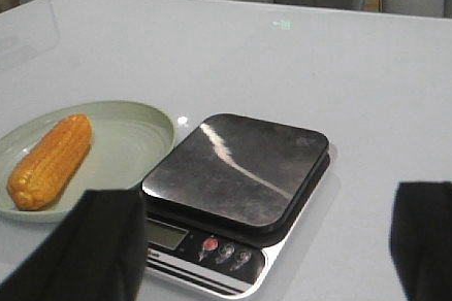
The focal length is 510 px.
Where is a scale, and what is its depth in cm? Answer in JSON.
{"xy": [226, 198], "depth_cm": 41.8}
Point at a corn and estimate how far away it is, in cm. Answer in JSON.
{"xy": [43, 172], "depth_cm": 46.5}
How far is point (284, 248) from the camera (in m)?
0.416
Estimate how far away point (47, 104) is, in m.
0.671
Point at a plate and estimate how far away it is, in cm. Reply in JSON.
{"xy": [132, 132], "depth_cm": 57.3}
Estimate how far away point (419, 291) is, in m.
0.097
